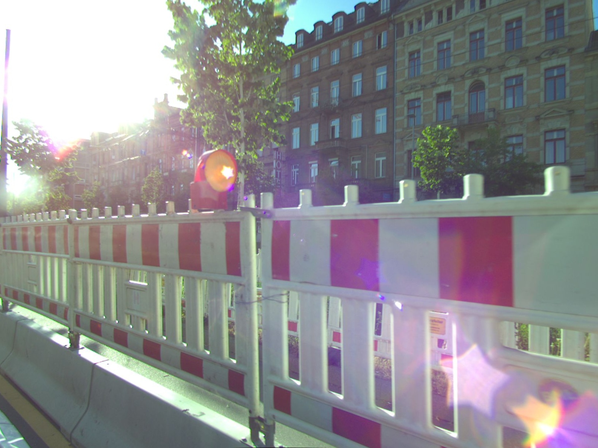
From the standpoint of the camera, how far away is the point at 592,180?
74.5 ft

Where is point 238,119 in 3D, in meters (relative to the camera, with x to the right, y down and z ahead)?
(-0.28, -0.47, 1.71)

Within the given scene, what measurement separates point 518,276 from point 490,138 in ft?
39.6

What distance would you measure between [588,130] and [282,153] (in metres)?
24.4

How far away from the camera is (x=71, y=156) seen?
12423 millimetres

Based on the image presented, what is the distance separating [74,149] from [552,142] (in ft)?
88.9

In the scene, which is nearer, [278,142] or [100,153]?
[278,142]

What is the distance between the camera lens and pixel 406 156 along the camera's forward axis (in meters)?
30.2

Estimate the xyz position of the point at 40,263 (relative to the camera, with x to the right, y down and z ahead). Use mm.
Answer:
(-7272, 1074, 10139)

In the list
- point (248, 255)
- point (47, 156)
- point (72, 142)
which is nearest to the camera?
point (47, 156)

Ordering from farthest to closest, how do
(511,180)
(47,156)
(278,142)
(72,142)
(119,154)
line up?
(119,154), (511,180), (72,142), (47,156), (278,142)

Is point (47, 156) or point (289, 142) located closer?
point (289, 142)

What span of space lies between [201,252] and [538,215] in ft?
71.8

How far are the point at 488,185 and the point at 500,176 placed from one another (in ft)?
2.37

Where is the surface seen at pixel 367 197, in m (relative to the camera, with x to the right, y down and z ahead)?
(5.14, -1.93, 28.17)

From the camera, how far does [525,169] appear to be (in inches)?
802

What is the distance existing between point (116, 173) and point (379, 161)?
4873cm

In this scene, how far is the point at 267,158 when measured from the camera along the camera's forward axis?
1567 inches

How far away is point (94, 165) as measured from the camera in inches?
2690

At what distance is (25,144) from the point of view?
39.2 ft

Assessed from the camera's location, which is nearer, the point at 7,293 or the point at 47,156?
the point at 7,293

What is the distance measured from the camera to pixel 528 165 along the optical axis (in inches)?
796

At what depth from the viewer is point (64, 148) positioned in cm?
1196
